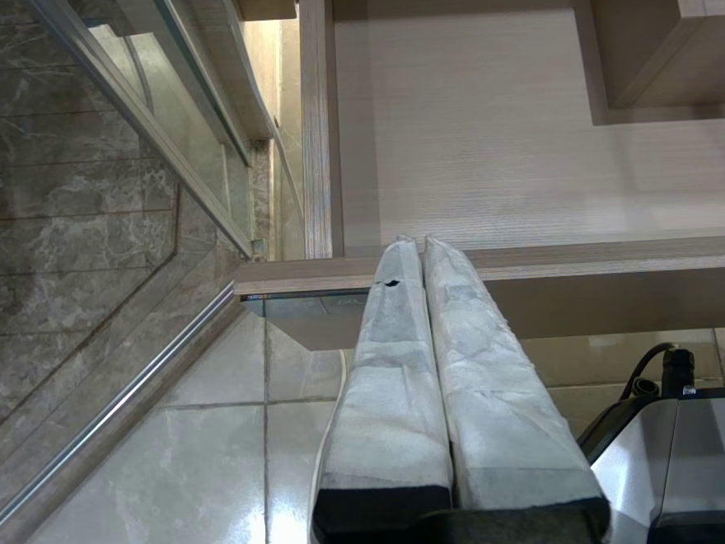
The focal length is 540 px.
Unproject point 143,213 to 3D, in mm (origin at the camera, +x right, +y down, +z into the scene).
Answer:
(-299, -79, 730)

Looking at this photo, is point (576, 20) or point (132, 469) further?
point (132, 469)

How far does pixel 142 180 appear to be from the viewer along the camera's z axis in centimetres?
74.5

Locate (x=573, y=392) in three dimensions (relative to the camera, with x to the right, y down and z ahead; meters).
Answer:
(0.270, 0.155, 0.668)

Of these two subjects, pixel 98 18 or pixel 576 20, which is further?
pixel 576 20

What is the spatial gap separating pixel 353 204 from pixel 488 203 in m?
0.119

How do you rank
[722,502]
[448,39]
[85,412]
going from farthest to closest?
[85,412] → [448,39] → [722,502]

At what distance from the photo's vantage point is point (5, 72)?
31.27 inches

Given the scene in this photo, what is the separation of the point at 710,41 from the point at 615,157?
0.110 meters

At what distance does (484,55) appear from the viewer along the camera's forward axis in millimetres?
499

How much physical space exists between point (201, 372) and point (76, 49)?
1.535ft

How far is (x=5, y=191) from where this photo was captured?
29.16 inches

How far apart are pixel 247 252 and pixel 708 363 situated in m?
0.605

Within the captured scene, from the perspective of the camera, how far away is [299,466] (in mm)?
648

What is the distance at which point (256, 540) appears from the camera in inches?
24.66

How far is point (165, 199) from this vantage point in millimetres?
738

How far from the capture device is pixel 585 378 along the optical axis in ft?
2.206

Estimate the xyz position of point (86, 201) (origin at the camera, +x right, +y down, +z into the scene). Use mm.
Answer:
(-379, -96, 735)

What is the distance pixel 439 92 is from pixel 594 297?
276 mm

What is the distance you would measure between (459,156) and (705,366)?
46.4cm

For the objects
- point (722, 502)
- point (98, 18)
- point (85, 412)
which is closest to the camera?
point (98, 18)

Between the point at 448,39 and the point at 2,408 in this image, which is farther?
the point at 2,408

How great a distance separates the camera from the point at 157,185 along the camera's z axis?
74.1cm
